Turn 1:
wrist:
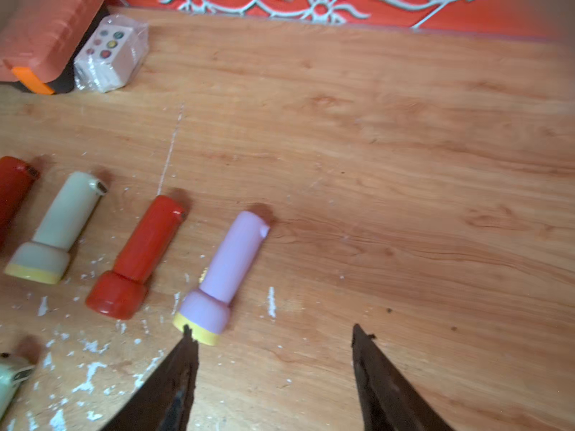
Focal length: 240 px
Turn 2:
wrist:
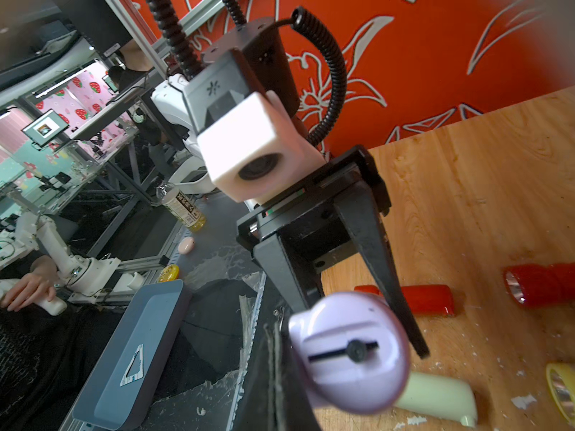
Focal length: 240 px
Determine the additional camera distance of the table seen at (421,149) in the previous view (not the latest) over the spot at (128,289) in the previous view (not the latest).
Approximately 8.6 centimeters.

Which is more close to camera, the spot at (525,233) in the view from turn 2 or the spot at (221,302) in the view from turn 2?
The spot at (525,233) in the view from turn 2.

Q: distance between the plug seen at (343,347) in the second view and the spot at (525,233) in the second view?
Approximately 42.2 centimeters.

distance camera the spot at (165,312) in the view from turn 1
Approximately 25.4 centimeters.

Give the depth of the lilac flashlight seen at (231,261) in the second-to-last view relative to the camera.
Approximately 23.9 centimeters.

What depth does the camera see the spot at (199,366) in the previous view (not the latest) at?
Approximately 23.6 centimeters.

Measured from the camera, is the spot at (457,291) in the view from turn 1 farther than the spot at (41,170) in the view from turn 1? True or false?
False.

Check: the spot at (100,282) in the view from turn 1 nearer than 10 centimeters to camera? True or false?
False.

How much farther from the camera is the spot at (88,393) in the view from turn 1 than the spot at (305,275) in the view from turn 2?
8.8 centimeters.

